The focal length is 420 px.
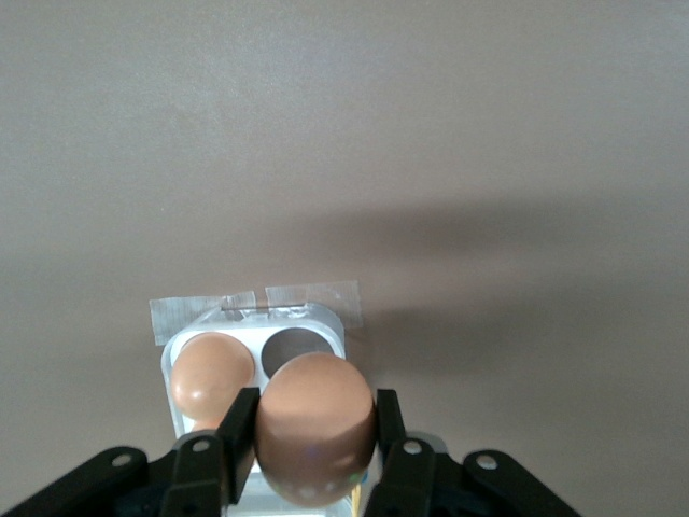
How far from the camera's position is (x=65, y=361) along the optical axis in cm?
26.9

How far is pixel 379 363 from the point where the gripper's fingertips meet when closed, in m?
0.104

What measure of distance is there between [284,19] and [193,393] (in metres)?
0.199

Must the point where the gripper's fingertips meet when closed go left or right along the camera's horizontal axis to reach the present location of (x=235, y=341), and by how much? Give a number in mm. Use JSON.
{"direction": "left", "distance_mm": 49}

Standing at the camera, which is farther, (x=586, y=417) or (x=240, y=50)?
(x=586, y=417)

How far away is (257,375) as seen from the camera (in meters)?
0.230

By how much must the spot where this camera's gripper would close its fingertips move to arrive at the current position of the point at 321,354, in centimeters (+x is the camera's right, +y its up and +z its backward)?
(0.1, 2.5, 1.0)

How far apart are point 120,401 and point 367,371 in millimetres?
166

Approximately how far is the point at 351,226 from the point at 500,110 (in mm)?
104

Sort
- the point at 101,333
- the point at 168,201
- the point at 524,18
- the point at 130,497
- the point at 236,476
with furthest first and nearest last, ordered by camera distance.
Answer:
the point at 101,333 → the point at 168,201 → the point at 524,18 → the point at 236,476 → the point at 130,497

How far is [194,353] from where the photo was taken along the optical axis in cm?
21.1

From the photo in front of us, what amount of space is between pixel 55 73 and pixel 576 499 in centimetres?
41.8

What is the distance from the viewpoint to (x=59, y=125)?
0.235 metres

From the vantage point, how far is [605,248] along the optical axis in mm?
242

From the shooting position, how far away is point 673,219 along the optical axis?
0.237 metres

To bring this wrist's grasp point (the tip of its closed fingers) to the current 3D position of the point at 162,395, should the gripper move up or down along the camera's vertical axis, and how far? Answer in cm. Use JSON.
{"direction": "down", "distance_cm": 3.0}

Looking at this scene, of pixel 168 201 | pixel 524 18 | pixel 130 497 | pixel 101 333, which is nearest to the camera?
pixel 130 497

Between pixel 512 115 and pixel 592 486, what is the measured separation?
0.818 feet

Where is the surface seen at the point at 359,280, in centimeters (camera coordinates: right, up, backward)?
(0.7, -1.2, -25.1)

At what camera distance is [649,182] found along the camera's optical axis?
23.3 centimetres

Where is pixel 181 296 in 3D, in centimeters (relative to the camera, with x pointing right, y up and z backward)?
(-10.2, -2.2, -25.6)

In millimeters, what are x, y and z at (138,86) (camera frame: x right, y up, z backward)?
(-116, 96, -229)

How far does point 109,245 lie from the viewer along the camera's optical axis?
0.250 meters

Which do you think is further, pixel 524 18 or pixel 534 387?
pixel 534 387

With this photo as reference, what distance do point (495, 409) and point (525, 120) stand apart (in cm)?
17.9

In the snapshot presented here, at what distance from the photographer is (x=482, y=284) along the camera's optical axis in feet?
0.818

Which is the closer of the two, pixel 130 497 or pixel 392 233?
pixel 130 497
